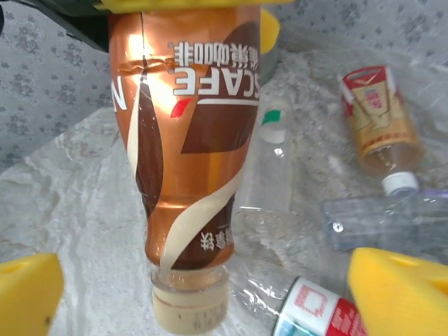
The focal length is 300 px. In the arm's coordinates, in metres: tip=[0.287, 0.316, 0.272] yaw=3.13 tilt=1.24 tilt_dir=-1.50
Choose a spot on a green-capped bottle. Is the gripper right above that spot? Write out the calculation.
Green-capped bottle: pixel (271, 159)
Going straight down, the gripper lands at: (228, 303)
Offset right in the picture ≈ 0.040 m
Offset up in the picture ≈ 0.252 m
Picture right, in the arm's axes = (cos(yaw), sin(yaw)) = (cos(3.13), sin(3.13)) = (-1.000, 0.012)
Picture up, in the arm's axes = (-sin(yaw), cos(yaw)) = (-0.012, -1.000)
Move = offset right · picture right + offset up · picture up = 0.040 · (-1.000, 0.012) + 0.252 · (-0.012, -1.000) = (-0.043, -0.252) m
New position = tip + move = (0.287, 0.316) + (-0.043, -0.252) = (0.244, 0.064) m
Length of the move = √((-0.043)² + (-0.252)²) = 0.256 m
Lined up (within 0.02 m)? 0.256 ≥ 0.02, so no
